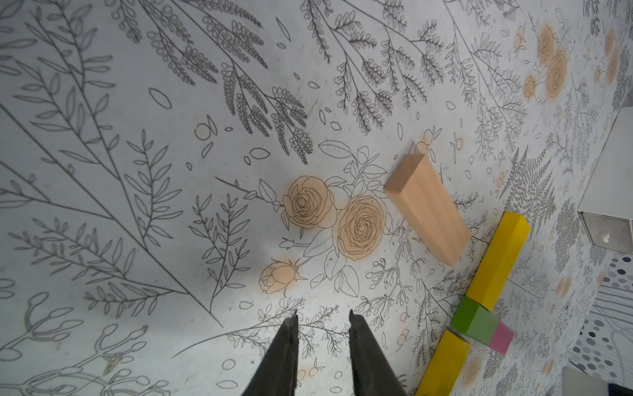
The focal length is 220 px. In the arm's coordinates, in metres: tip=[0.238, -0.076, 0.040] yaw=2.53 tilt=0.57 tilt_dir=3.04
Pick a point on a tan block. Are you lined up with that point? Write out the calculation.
Tan block: at (427, 208)
Going straight down, the gripper lands at: (291, 285)
Error right in the image: about 0.091 m
Error up in the image: about 0.032 m
Image right, in the arm's axes = (cos(yaw), sin(yaw)) = (cos(2.53), sin(2.53)) = (-0.819, 0.574)
Image up, in the arm's axes = (-sin(yaw), cos(yaw)) = (-0.574, -0.819)
Move = error right * image right + error up * image up = 0.091 * (-0.819, 0.574) + 0.032 * (-0.574, -0.819) = (-0.093, 0.026) m
New position = tip + move = (0.238, -0.076) + (-0.093, 0.026) = (0.145, -0.050) m
Length of the move = sqrt((-0.093)^2 + 0.026^2) = 0.097 m
Lined up (within 0.02 m)? 0.097 >= 0.02, so no
